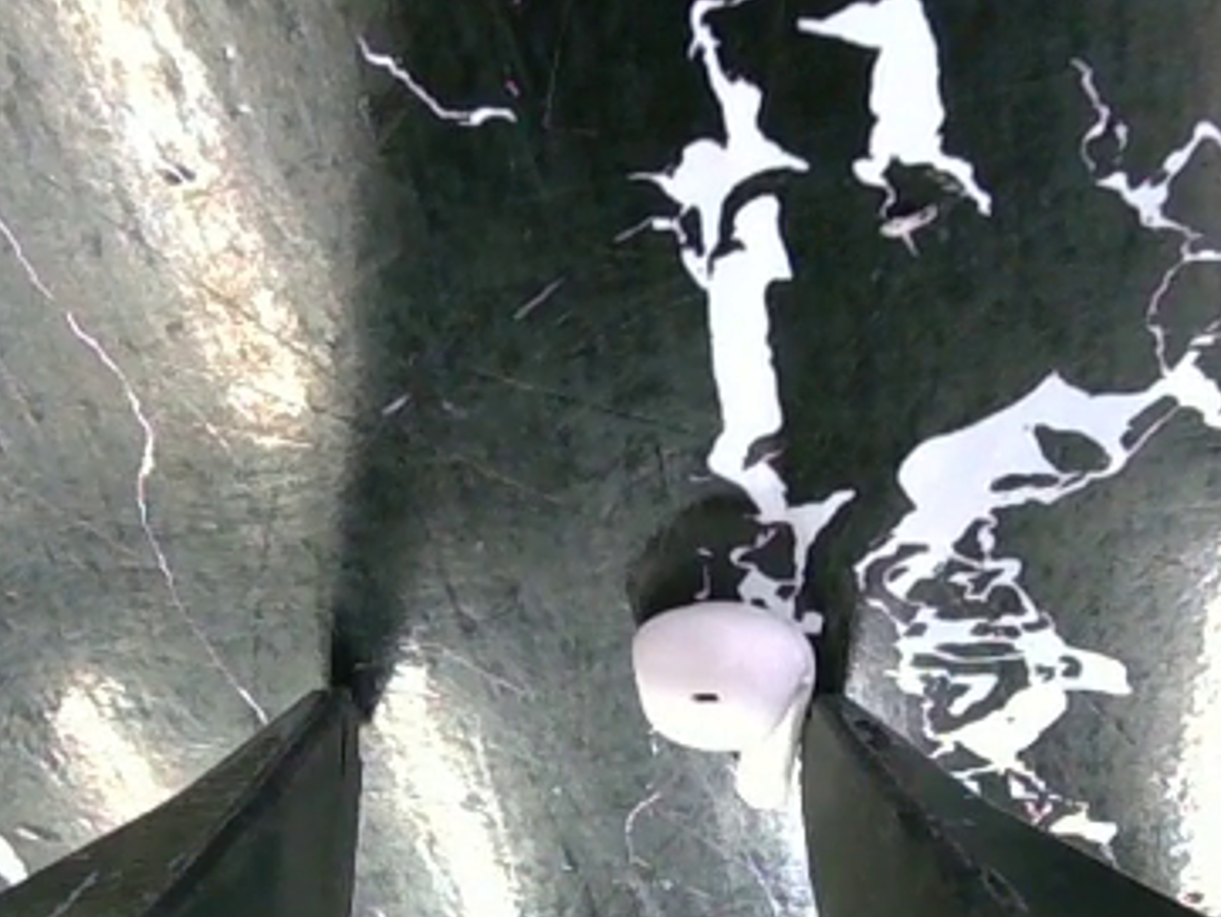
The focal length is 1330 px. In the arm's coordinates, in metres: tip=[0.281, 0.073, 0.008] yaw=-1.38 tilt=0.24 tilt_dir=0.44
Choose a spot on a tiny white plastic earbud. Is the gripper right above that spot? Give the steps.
Tiny white plastic earbud: at (718, 675)
Spot straight below the gripper: (570, 705)
Gap right in the image ≈ 0.016 m
Gap up in the image ≈ 0.010 m
Image right, in the arm's axes = (cos(yaw), sin(yaw)) = (cos(-1.38), sin(-1.38)) = (0.190, -0.982)
Image up, in the arm's axes = (-sin(yaw), cos(yaw)) = (0.982, 0.190)
Move = gap right × image right + gap up × image up = 0.016 × (0.190, -0.982) + 0.010 × (0.982, 0.190) = (0.013, -0.014) m
Goal = tip + move = (0.281, 0.073) + (0.013, -0.014) = (0.294, 0.059) m
Length of the move = √(0.013² + (-0.014)²) = 0.019 m
Lined up (within 0.02 m)? 0.019 < 0.02, so yes
